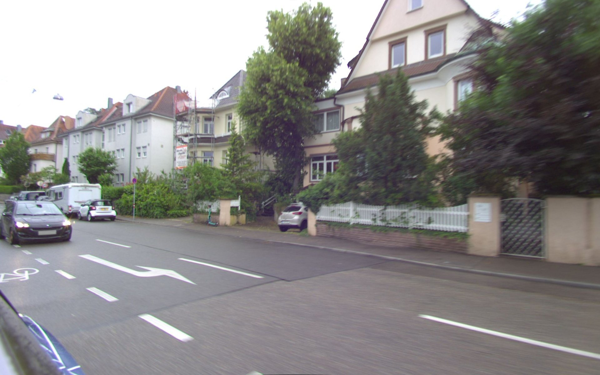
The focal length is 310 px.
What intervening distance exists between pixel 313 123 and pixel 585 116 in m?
17.8

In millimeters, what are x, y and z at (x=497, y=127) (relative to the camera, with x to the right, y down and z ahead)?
(5349, -1501, 8241)

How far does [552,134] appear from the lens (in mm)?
7243

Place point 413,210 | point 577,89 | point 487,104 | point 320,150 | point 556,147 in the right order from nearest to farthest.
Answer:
point 556,147
point 577,89
point 487,104
point 413,210
point 320,150

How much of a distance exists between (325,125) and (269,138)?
4233 millimetres

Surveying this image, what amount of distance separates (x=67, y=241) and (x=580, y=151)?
611 inches

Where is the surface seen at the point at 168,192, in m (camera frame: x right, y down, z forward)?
(-11.09, 0.51, 27.31)

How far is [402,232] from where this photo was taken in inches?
429

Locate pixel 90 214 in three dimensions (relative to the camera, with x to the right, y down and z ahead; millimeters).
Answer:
(-14119, 1879, 21483)

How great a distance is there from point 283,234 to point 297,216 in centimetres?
142

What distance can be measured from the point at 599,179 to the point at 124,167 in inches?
1549

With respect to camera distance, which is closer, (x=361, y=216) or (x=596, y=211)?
(x=596, y=211)

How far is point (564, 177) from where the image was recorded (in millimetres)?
7877

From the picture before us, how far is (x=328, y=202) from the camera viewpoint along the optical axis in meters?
13.7

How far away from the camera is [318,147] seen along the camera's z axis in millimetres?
22829

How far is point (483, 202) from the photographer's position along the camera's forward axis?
916cm

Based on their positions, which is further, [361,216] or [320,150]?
[320,150]

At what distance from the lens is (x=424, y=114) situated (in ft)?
37.0

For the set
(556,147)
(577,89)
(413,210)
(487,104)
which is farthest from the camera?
(413,210)

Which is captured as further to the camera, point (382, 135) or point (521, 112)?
point (382, 135)

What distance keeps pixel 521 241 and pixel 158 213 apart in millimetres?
22211

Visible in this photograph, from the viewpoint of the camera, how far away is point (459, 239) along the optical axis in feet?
31.2

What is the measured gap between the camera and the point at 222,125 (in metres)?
28.7
